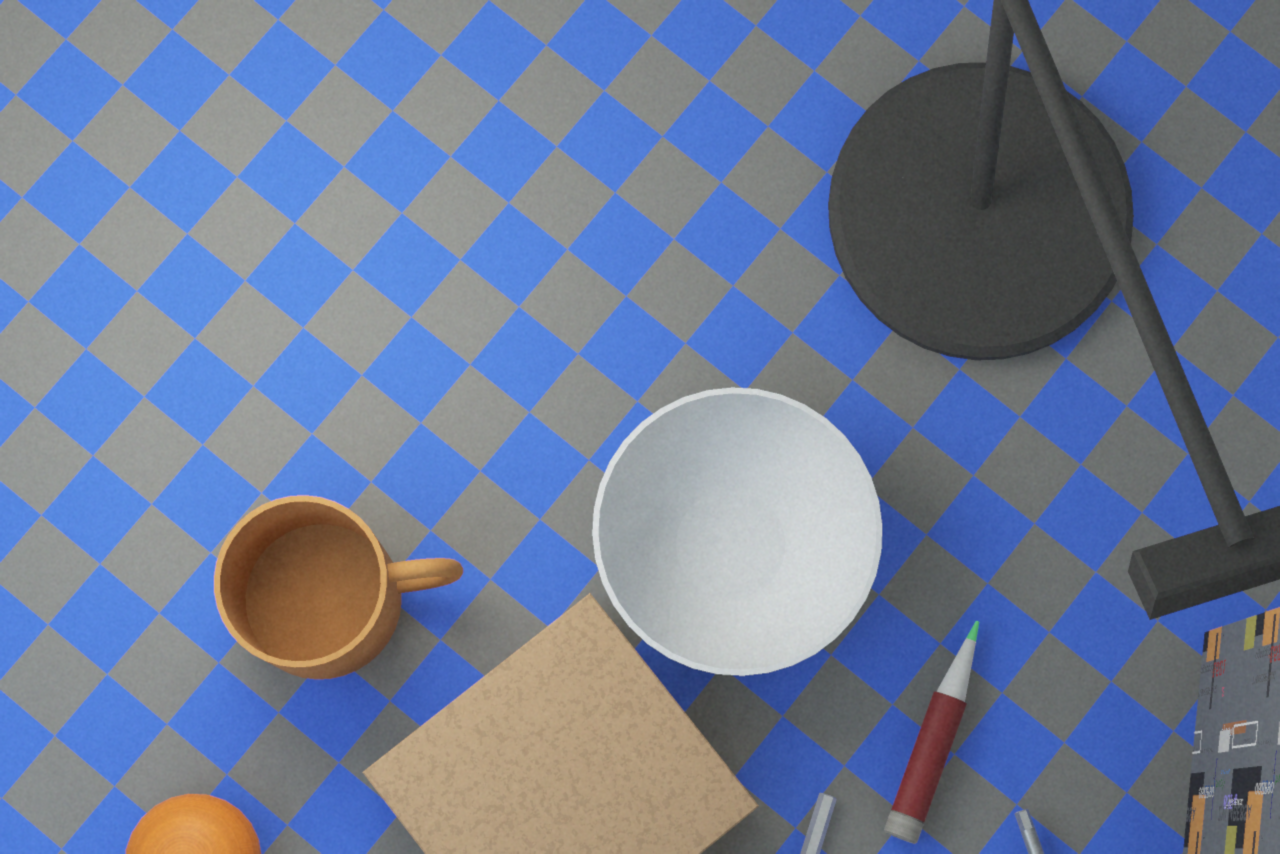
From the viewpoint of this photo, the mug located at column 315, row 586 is 1.24 m away.
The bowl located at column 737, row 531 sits 1.25 m from the camera.
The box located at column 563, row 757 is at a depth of 1.17 m.
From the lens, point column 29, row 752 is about 1.23 m away.
